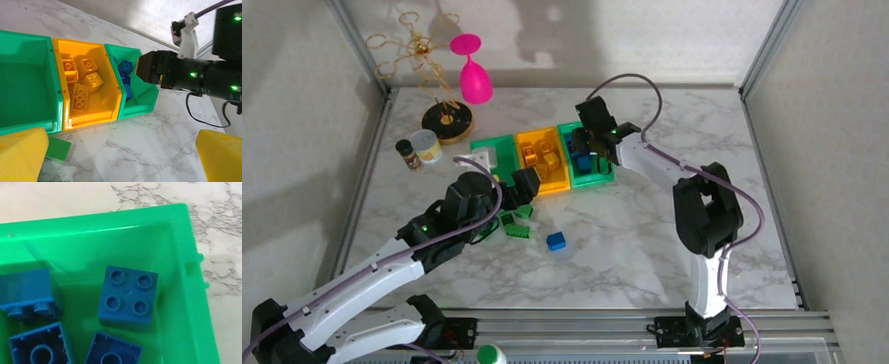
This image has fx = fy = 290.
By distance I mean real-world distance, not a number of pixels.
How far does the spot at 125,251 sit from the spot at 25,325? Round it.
around 0.09 metres

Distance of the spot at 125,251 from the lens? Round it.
around 0.16 metres

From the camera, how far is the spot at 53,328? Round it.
around 0.16 metres

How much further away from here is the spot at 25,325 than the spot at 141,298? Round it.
around 0.03 metres

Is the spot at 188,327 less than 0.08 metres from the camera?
no

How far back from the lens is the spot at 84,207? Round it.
around 0.24 metres

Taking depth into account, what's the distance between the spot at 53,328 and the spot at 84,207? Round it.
around 0.12 metres

